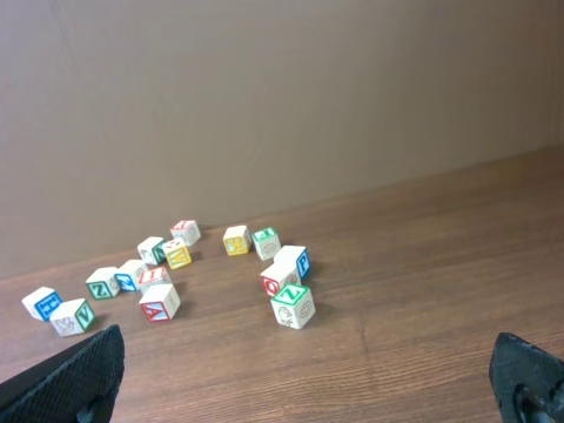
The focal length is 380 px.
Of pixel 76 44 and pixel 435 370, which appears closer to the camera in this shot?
pixel 435 370

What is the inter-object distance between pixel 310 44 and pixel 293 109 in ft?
0.316

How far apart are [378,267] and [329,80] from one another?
0.291 metres

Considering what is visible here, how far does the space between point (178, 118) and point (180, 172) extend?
0.085 meters

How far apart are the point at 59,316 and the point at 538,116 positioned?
75.1 centimetres

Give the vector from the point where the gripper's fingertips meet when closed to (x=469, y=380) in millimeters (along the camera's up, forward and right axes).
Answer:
(-94, 186, 137)

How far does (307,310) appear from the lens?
383 mm

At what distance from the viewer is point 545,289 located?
341 millimetres

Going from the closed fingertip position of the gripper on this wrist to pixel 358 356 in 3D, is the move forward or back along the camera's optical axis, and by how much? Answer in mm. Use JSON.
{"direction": "forward", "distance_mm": 235}

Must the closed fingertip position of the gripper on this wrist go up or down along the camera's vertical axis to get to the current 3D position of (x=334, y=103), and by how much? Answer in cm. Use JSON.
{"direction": "up", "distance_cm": 19.9}

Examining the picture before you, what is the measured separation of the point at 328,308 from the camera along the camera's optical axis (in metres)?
0.398

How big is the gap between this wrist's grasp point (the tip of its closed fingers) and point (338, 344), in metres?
0.272

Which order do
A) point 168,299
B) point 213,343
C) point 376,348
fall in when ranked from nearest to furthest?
point 376,348 → point 213,343 → point 168,299

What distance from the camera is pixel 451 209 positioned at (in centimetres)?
51.7

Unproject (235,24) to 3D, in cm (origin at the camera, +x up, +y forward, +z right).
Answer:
(25.8, 52.7, -6.3)

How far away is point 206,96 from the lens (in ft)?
1.862

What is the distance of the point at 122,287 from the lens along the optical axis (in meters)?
0.531

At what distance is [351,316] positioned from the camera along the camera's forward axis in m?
0.378

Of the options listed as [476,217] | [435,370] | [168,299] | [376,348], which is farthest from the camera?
[476,217]

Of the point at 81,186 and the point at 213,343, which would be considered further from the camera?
the point at 81,186

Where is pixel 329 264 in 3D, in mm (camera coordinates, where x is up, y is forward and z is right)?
(-66, 470, 60)

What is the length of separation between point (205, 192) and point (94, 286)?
0.692 feet

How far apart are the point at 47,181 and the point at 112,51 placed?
9.07 inches

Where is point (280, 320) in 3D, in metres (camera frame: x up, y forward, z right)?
(-0.111, 0.392, -0.001)

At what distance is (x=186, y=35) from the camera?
0.532m

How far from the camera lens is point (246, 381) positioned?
338 millimetres
